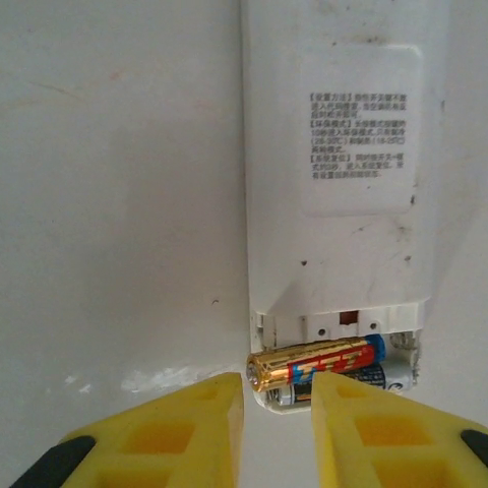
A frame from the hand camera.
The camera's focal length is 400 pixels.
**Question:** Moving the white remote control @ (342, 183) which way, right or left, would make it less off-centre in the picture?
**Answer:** left

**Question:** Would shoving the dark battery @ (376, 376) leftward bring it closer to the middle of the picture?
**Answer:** yes

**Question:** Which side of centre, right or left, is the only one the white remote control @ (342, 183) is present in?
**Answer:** right

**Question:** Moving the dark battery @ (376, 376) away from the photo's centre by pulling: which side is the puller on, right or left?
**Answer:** right

